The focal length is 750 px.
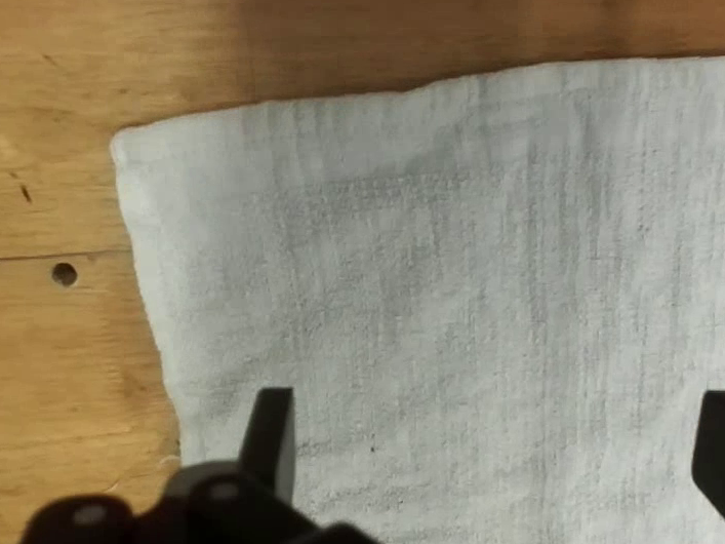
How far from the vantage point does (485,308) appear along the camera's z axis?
1.013ft

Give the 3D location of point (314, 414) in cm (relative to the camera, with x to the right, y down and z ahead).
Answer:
(-2.0, 6.0, 31.4)

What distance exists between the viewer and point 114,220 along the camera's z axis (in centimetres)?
28.7

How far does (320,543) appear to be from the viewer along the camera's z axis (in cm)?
9.3

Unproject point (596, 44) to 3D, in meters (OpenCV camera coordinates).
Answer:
(0.088, -0.085, 0.288)

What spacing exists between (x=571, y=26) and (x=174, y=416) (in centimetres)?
21.8

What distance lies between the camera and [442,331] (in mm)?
309

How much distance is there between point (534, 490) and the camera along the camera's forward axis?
33.5cm

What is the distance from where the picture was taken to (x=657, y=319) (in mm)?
318

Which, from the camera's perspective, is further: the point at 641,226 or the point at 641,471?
the point at 641,471

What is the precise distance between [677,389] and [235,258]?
0.20 metres

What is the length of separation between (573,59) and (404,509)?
0.20 metres

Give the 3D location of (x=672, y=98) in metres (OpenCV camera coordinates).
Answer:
(0.119, -0.067, 0.295)

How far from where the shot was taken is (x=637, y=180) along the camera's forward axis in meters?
0.30

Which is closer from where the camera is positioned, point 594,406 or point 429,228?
point 429,228

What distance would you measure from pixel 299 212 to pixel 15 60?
0.376 feet

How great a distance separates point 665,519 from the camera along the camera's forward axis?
346 millimetres

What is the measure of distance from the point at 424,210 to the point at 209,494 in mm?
198

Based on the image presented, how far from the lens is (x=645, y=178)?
0.991 feet

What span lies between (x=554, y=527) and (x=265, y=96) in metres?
0.23

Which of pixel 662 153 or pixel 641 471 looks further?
pixel 641 471
